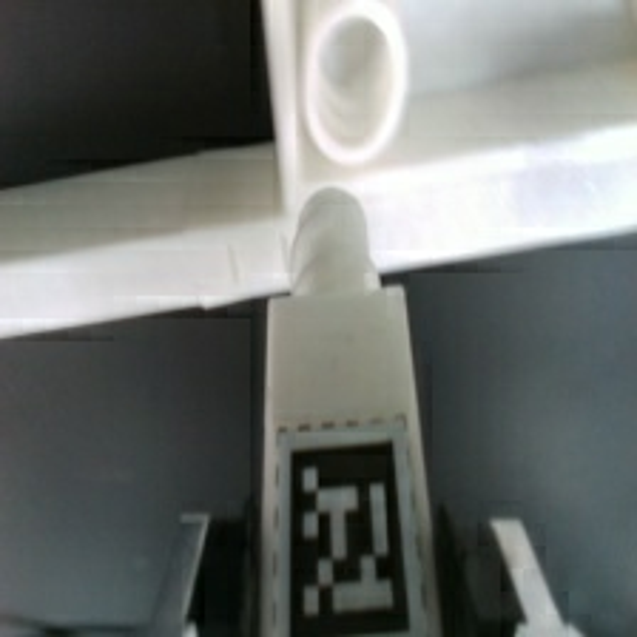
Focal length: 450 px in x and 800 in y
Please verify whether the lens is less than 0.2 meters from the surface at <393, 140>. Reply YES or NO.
YES

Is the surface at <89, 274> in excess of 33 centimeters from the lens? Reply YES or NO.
NO

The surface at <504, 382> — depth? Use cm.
Looks like 24.3 centimeters.

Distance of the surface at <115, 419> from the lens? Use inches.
It's about 9.8 inches away.

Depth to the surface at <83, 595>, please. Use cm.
Around 32.6 centimeters.

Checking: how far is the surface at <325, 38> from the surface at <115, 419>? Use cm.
I get 18.0 centimeters.

